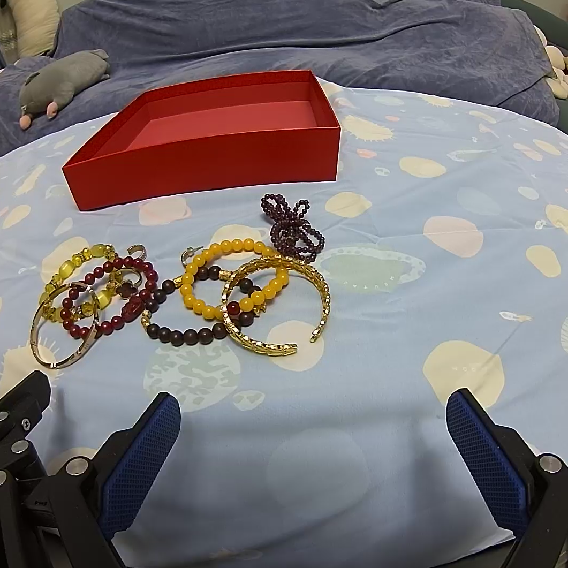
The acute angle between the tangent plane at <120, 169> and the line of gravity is 0 degrees.
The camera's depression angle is 48 degrees.
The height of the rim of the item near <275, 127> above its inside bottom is 4.7 cm.
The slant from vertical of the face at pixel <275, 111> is 88 degrees.
